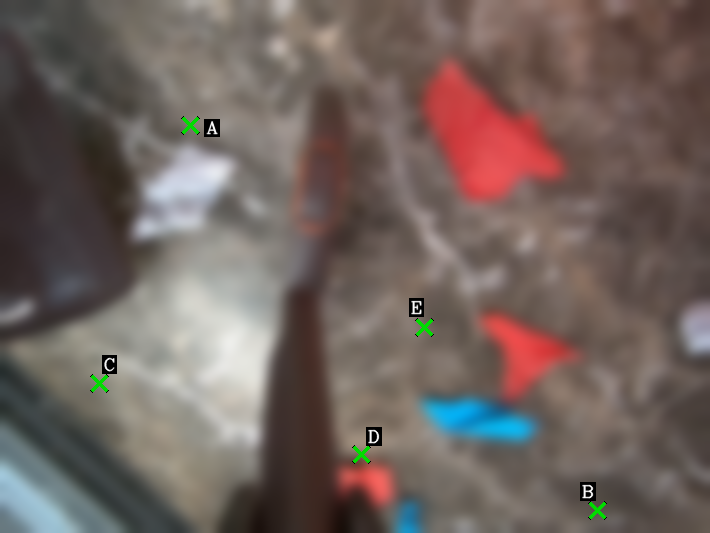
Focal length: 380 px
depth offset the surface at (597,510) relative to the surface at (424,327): 0.05 metres.
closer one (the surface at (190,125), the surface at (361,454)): The surface at (190,125).
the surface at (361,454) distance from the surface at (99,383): 0.24 metres.
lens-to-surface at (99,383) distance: 0.31 metres.
